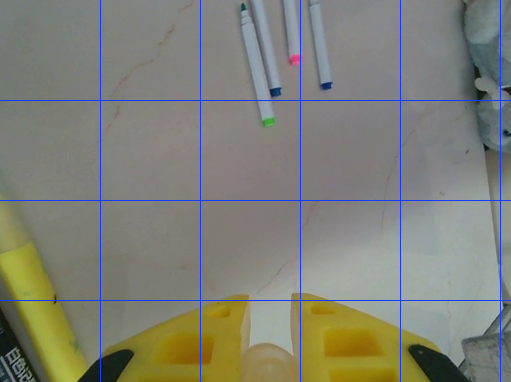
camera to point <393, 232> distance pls Approximately 355mm.
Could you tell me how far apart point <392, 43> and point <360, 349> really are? Somewhere around 376mm.
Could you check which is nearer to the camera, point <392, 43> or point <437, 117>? Point <392, 43> sits closer.
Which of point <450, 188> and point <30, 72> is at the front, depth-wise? Going with point <30, 72>.
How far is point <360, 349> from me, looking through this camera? That's 72mm.
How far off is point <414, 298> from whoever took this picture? The camera is 377mm from point <414, 298>.
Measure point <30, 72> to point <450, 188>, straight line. Approximately 462mm.
